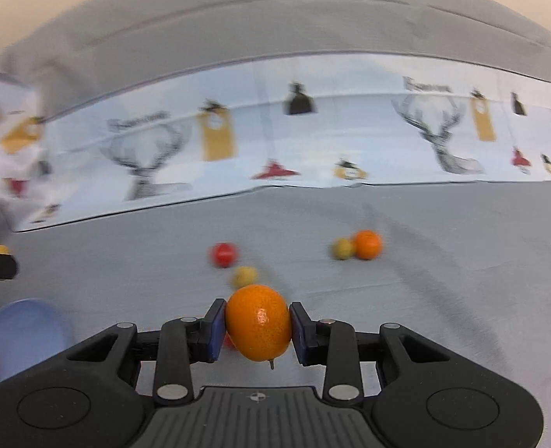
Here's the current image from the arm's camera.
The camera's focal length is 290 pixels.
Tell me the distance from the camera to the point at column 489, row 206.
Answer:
410 mm
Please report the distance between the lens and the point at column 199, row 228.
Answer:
411 mm
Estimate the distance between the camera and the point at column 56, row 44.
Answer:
407 mm
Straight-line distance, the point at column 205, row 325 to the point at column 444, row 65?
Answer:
687 mm
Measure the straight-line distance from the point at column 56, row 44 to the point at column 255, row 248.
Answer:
618 mm
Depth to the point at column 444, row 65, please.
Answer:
497 mm
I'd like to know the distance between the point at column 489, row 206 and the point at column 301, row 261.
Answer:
358 mm
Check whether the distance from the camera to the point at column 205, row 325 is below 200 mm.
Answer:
yes
